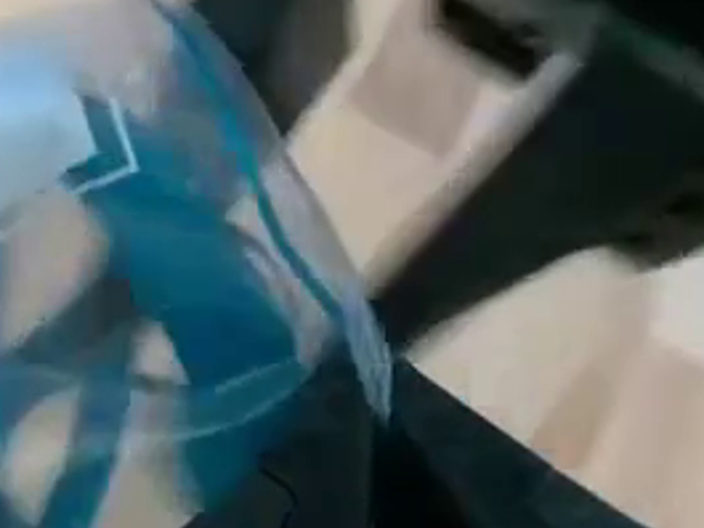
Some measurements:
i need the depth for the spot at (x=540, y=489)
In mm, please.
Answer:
72
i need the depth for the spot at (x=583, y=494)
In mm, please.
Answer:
71
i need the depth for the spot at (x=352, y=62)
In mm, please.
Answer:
335
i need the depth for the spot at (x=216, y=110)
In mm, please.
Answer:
119
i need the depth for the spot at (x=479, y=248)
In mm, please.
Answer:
115
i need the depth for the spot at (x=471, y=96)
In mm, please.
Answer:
346
